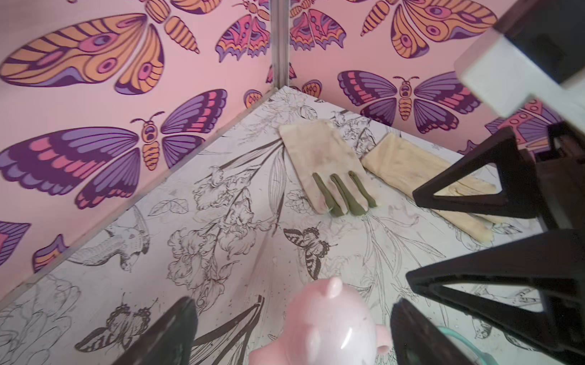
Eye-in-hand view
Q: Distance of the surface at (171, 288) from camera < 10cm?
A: no
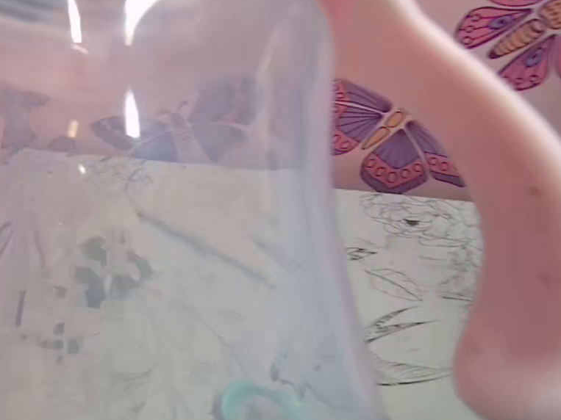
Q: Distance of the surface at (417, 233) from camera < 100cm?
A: yes
